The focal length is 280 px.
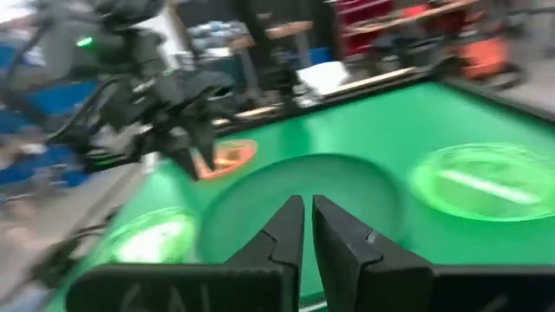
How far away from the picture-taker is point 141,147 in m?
0.374

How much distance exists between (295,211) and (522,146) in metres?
0.408

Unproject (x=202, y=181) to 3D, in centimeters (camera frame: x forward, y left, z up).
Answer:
(51.9, 14.2, -4.5)

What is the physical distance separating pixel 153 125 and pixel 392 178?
11.86 inches

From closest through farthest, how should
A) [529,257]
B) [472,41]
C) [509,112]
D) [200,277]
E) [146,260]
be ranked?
[200,277] → [529,257] → [146,260] → [509,112] → [472,41]

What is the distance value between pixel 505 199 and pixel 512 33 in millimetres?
3658

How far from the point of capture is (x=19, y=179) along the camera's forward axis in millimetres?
2728

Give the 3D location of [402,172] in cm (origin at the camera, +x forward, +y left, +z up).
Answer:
(38.6, -16.9, -2.1)

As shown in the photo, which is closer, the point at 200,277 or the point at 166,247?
the point at 200,277

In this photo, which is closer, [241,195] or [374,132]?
[241,195]

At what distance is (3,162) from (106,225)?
314.4 centimetres

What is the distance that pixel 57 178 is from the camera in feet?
9.467

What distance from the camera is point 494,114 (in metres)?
0.442

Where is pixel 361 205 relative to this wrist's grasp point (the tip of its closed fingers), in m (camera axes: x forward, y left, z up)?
(0.220, -0.084, -0.038)

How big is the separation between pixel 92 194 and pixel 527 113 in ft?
10.169

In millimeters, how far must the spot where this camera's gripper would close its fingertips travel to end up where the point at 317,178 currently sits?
301

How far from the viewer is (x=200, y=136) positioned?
352 mm

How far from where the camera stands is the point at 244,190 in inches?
16.40

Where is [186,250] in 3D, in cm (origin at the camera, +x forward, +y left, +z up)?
(36.6, 12.1, -12.1)

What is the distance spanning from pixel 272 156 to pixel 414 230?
11.59 inches

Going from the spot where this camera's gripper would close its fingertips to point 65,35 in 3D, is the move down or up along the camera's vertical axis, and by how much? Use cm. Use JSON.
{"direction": "up", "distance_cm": 14.0}

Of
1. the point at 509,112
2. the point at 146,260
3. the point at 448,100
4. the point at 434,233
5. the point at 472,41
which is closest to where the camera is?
the point at 434,233

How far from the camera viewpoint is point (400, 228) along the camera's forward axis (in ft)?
0.934

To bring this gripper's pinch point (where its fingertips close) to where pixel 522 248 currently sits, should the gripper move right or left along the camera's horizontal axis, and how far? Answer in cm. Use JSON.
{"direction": "right", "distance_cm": 20.2}

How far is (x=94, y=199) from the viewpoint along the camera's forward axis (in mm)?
2504

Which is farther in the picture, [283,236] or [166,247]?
[166,247]

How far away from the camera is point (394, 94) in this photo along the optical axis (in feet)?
2.080
